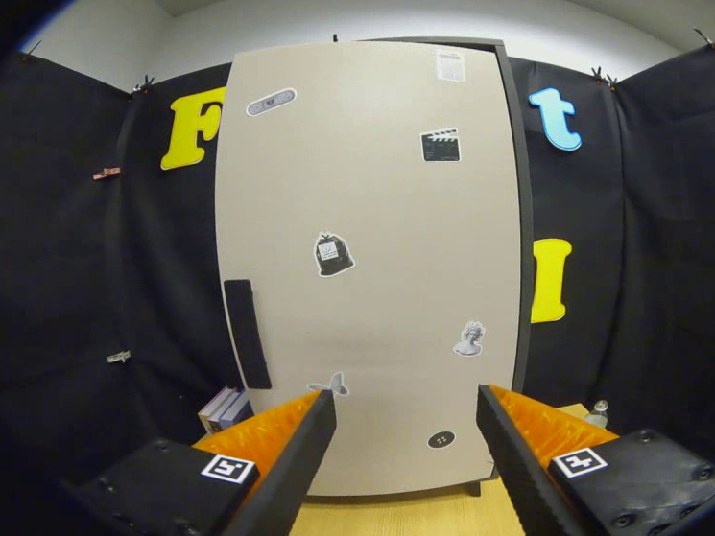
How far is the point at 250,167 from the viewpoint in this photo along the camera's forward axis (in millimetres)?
308

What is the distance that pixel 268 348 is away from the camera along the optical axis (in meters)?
0.334

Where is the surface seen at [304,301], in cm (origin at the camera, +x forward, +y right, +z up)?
(33.1, -5.7, -4.1)

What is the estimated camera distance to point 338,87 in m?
0.301

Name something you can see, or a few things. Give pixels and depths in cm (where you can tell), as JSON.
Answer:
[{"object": "slim black handle", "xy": [247, 334], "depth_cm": 32.7}, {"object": "wooden tabletop", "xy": [397, 535]}]

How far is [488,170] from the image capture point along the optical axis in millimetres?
326

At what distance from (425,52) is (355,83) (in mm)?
111

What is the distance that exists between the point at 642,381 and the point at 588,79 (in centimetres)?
142.1

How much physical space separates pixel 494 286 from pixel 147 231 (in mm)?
975

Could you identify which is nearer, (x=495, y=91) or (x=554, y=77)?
(x=495, y=91)

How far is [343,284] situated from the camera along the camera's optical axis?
1.085ft

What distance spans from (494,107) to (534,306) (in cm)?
83.9

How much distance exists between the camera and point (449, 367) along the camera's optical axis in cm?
35.2

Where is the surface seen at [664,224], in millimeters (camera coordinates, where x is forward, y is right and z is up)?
(673, 1026, 164)

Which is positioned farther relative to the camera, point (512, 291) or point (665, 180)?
point (665, 180)

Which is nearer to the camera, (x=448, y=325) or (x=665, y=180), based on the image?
(x=448, y=325)

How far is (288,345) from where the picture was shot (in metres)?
0.335

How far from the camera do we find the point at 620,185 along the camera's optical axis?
0.848m
